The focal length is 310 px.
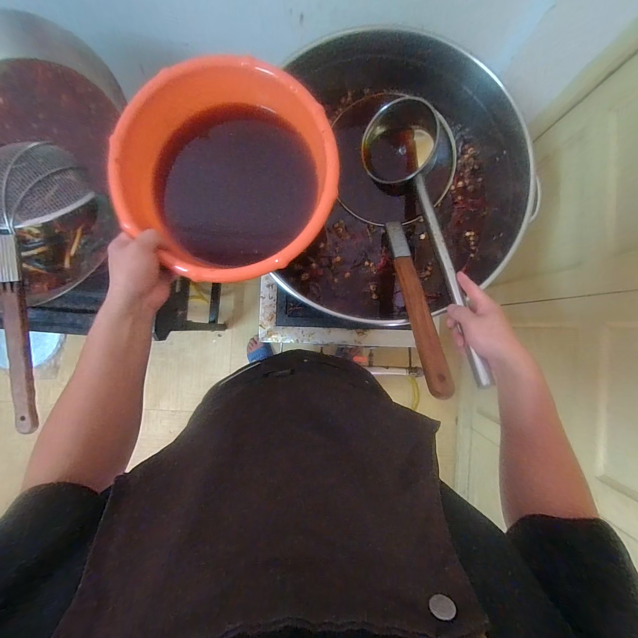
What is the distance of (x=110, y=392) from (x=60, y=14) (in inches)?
36.14

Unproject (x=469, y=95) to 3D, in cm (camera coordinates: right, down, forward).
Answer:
(28.5, -42.2, 59.2)

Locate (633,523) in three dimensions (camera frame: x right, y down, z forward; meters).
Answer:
(0.648, 0.420, 0.646)

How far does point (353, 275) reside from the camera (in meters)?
0.680

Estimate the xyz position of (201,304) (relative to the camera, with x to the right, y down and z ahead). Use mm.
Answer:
(-580, -70, 1549)

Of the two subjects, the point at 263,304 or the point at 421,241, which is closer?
the point at 421,241

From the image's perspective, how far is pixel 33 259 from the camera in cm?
68.7

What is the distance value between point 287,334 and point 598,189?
3.282ft

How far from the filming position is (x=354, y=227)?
0.675 m

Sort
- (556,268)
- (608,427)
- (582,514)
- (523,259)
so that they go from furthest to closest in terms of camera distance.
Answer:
1. (523,259)
2. (556,268)
3. (608,427)
4. (582,514)

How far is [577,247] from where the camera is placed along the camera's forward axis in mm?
936

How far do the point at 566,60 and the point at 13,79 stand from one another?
1.326m

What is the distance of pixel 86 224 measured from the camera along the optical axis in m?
0.697

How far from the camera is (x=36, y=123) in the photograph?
26.04 inches

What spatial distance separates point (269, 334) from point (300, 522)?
883 millimetres

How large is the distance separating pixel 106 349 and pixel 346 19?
884mm

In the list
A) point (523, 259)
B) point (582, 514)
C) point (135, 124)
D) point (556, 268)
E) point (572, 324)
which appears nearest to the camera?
point (582, 514)

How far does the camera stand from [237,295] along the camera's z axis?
5.009 feet

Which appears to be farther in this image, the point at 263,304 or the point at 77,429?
the point at 263,304

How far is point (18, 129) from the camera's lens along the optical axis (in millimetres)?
662

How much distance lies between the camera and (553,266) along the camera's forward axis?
1.022 meters

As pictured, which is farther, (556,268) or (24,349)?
(556,268)

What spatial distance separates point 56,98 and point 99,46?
26.8cm
